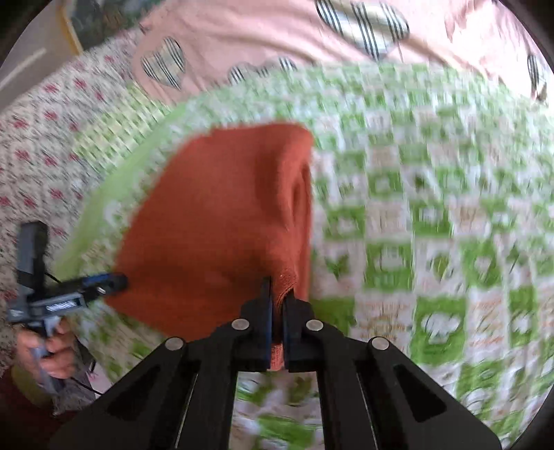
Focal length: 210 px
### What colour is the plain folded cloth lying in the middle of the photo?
rusty orange-brown

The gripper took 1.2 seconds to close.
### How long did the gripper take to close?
1.2 seconds

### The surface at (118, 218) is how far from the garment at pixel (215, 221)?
Around 300 mm.

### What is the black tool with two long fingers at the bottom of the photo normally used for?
gripping and picking up objects

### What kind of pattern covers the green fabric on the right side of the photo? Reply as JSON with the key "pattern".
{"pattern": "floral"}

